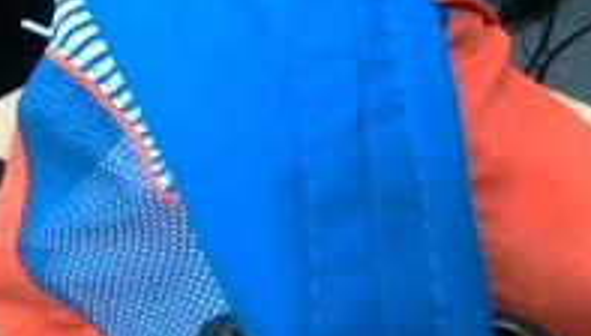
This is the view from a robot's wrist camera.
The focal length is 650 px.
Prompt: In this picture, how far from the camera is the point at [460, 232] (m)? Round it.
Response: It's about 0.07m away.

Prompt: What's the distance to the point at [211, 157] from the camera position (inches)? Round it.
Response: Roughly 3in.

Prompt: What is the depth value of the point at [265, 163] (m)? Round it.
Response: 0.08m.

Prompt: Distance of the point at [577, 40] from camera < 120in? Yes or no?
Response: yes

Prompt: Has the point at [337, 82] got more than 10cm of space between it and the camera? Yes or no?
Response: no

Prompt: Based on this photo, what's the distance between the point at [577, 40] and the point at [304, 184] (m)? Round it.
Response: I get 1.76m.

